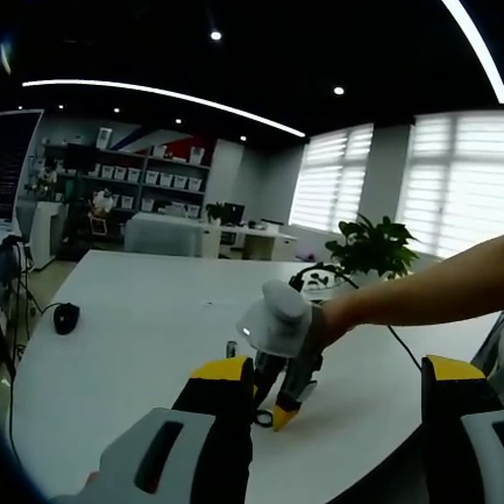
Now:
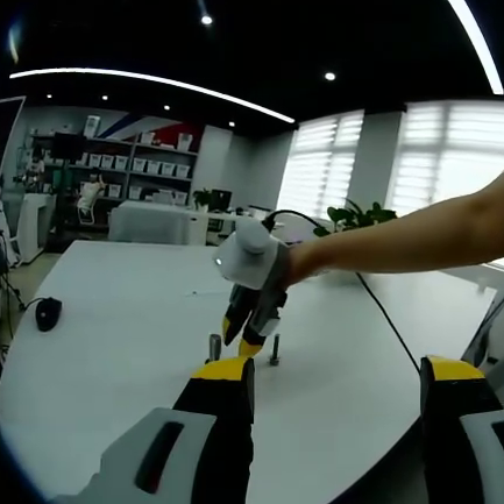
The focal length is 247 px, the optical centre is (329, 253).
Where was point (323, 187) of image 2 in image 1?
[334, 201]
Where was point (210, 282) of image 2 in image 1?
[225, 294]
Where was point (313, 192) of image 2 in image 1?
[325, 206]
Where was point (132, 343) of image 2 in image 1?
[150, 349]
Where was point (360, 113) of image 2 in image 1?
[369, 127]
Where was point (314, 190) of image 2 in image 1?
[326, 204]
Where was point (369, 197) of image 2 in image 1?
[380, 210]
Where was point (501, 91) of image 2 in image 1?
out of view
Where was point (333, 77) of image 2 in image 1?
[342, 91]
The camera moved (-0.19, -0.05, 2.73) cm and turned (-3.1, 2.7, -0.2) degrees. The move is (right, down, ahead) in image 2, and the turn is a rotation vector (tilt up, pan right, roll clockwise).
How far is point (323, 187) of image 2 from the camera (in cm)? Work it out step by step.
In image 1: (334, 201)
Lens distortion: small
With the camera's turn undone = (334, 201) rotated by (3.1, -2.7, 0.2) degrees = (323, 187)
Parallax in x = 323 - 323 = 0 px, too small to triangulate
Depth: about 376.1 cm
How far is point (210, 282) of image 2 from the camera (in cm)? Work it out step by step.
In image 1: (225, 294)
Lens distortion: too large to triangulate
Depth: about 71.9 cm
